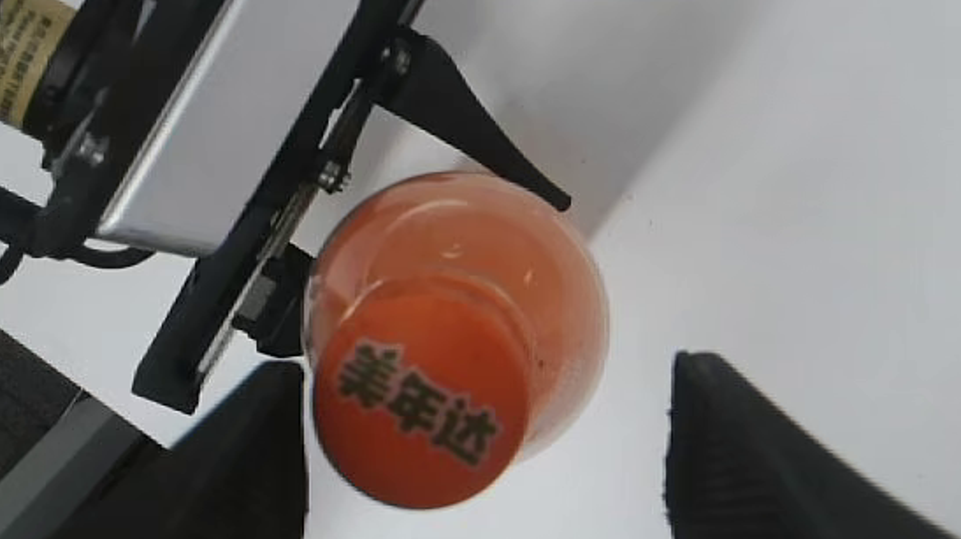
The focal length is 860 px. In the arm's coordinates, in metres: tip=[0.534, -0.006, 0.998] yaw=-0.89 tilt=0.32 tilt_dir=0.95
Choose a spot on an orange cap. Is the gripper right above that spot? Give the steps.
Orange cap: at (419, 394)
Where the gripper would land: (491, 424)
Gap right in the image ≈ -0.009 m
Gap up in the image ≈ 0.008 m
Image right, in the arm's axes = (cos(yaw), sin(yaw)) = (cos(-0.89), sin(-0.89)) = (0.629, -0.777)
Image up, in the arm's axes = (-sin(yaw), cos(yaw)) = (0.777, 0.629)
Move = gap right × image right + gap up × image up = -0.009 × (0.629, -0.777) + 0.008 × (0.777, 0.629) = (0.001, 0.012) m
Target = tip + move = (0.534, -0.006) + (0.001, 0.012) = (0.535, 0.006) m
Length of the move = √(0.001² + 0.012²) = 0.012 m
Lined up (within 0.02 m)? 0.012 < 0.02, so yes
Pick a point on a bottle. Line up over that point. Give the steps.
Bottle: at (457, 309)
Where the gripper would land: (491, 424)
Gap right in the image ≈ -0.003 m
Gap up in the image ≈ 0.018 m
Image right, in the arm's axes = (cos(yaw), sin(yaw)) = (cos(-0.89), sin(-0.89)) = (0.629, -0.777)
Image up, in the arm's axes = (-sin(yaw), cos(yaw)) = (0.777, 0.629)
Move = gap right × image right + gap up × image up = -0.003 × (0.629, -0.777) + 0.018 × (0.777, 0.629) = (0.012, 0.014) m
Target = tip + move = (0.534, -0.006) + (0.012, 0.014) = (0.546, 0.008) m
Length of the move = √(0.012² + 0.014²) = 0.018 m
Already lined up (within 0.02 m)? 0.018 < 0.02, so yes
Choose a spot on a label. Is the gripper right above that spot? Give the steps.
Label: at (41, 4)
Where the gripper would land: (491, 424)
Gap right in the image ≈ -0.116 m
Gap up in the image ≈ 0.072 m
Image right, in the arm's axes = (cos(yaw), sin(yaw)) = (cos(-0.89), sin(-0.89)) = (0.629, -0.777)
Image up, in the arm's axes = (-sin(yaw), cos(yaw)) = (0.777, 0.629)
Move = gap right × image right + gap up × image up = -0.116 × (0.629, -0.777) + 0.072 × (0.777, 0.629) = (-0.017, 0.135) m
Target = tip + move = (0.534, -0.006) + (-0.017, 0.135) = (0.517, 0.129) m
Length of the move = √((-0.017)² + 0.135²) = 0.136 m
Lined up (within 0.02 m)? 0.136 ≥ 0.02, so no
